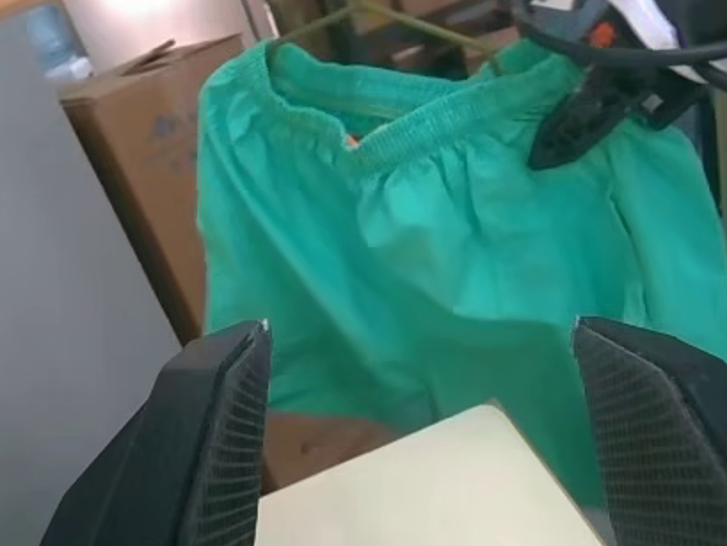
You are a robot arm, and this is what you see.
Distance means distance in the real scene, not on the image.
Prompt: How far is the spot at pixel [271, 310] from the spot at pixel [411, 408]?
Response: Just about 12.4 cm.

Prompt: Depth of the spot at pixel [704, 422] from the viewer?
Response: About 7.0 cm from the camera.

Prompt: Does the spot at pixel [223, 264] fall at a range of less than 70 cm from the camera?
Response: Yes

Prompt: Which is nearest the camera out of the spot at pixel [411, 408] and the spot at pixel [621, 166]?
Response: The spot at pixel [621, 166].

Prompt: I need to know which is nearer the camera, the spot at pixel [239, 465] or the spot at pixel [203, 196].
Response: The spot at pixel [239, 465] is closer to the camera.

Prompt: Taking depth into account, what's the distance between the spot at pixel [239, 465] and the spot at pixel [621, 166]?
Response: About 32.9 cm.

